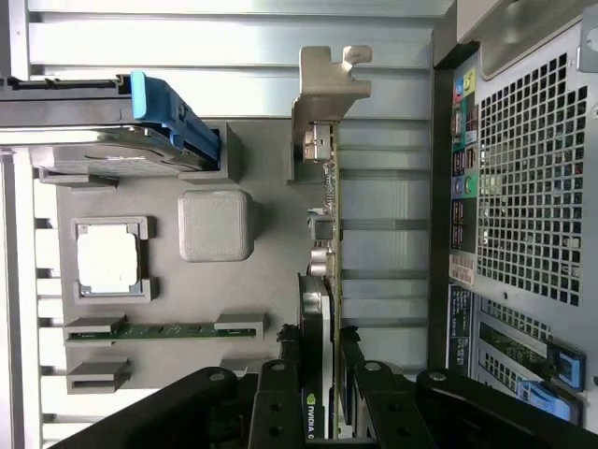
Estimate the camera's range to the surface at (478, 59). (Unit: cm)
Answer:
23.6 centimetres.
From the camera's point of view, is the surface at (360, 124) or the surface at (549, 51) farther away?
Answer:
The surface at (360, 124).
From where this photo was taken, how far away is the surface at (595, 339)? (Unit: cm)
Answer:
14.5 centimetres.
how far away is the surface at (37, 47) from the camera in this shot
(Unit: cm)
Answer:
28.5 centimetres.
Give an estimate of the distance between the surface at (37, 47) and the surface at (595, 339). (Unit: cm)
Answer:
39.8 centimetres.
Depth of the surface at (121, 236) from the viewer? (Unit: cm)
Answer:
27.1 centimetres.
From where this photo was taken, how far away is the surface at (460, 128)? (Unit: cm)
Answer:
25.9 centimetres.
